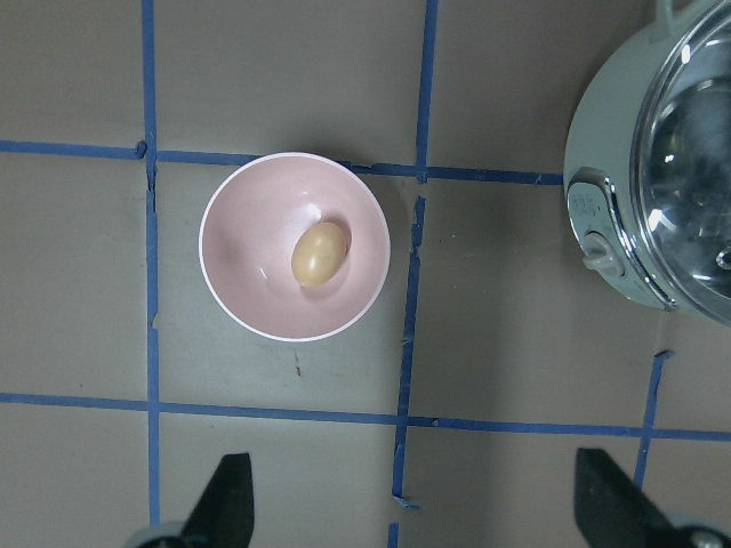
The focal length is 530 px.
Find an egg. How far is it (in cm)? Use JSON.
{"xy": [318, 256], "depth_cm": 45.2}
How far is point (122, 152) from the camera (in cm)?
46.4
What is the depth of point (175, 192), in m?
0.472
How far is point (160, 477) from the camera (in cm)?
52.3
